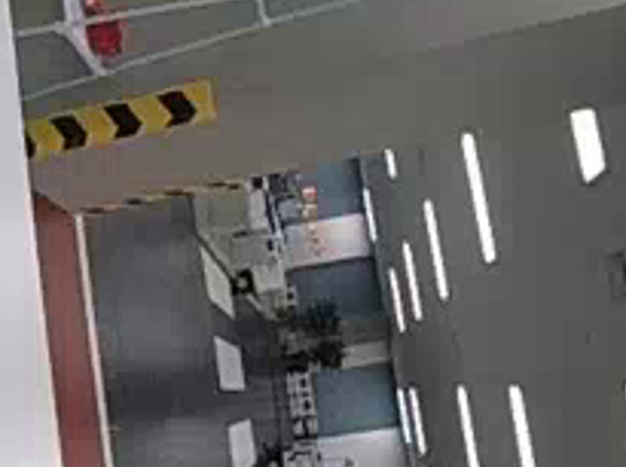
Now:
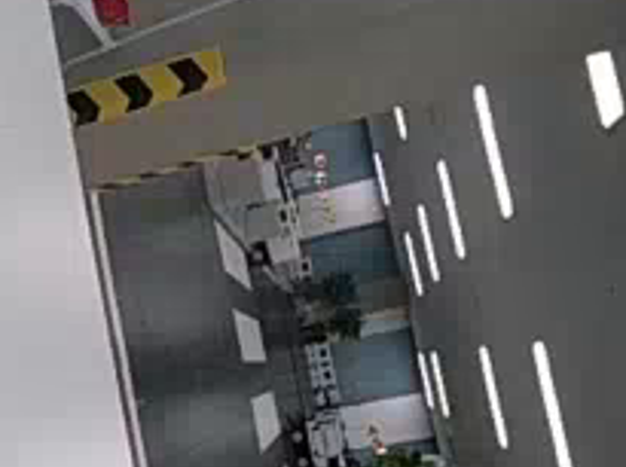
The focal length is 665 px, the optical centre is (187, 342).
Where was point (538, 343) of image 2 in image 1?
[515, 387]
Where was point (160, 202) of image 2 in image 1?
[146, 227]
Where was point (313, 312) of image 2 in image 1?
[296, 342]
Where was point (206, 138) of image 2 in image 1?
[193, 169]
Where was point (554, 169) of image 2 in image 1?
[536, 217]
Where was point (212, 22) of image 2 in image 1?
[203, 58]
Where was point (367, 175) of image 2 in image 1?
[356, 210]
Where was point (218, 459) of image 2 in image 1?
out of view
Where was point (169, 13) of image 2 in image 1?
[161, 46]
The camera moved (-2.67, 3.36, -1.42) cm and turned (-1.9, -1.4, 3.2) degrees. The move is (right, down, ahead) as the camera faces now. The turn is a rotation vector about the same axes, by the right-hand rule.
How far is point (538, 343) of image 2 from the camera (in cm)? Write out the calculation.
Same point in image 1: (515, 387)
Lens distortion: small
Corrected for the turn = (515, 387) rotated by (1.9, 1.4, -3.2) degrees = (536, 346)
Shift in y = 346 − 343 = 3 px, too small to triangulate
Estimated depth ≈ 590.1 cm
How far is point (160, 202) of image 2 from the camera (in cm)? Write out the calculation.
Same point in image 1: (146, 227)
Lens distortion: small
Corrected for the turn = (146, 227) rotated by (1.9, 1.4, -3.2) degrees = (155, 206)
Shift in x = 155 − 160 = -5 px, too small to triangulate
Estimated depth ≈ 465.6 cm
